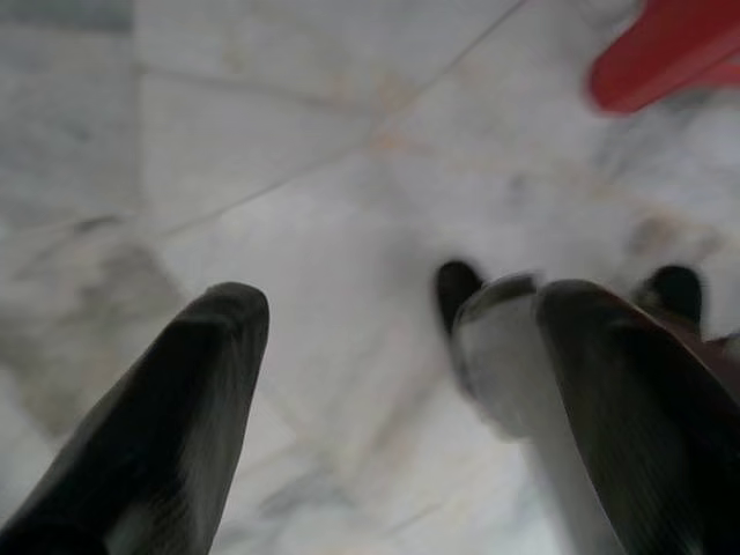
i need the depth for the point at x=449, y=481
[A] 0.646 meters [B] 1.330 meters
A

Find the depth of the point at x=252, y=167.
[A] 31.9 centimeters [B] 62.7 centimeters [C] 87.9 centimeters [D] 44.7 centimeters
B

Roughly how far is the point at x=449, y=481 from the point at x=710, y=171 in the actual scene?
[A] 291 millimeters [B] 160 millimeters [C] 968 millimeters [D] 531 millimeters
D

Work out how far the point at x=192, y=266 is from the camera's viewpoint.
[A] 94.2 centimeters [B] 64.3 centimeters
B

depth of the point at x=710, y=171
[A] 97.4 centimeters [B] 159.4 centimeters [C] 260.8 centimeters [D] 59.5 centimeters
D

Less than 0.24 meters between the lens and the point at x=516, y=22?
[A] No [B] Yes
A

